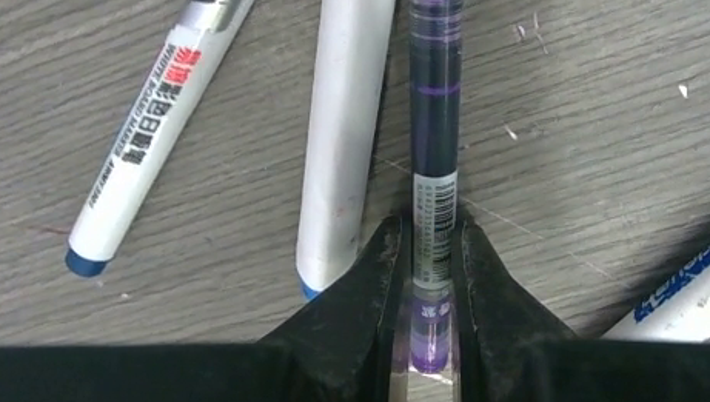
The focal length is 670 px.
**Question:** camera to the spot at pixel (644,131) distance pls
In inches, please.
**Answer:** 5.1

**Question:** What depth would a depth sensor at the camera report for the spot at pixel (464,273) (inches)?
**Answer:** 4.3

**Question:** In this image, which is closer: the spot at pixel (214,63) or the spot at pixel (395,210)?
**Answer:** spot at pixel (214,63)

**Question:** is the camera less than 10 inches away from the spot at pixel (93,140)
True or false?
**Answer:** true

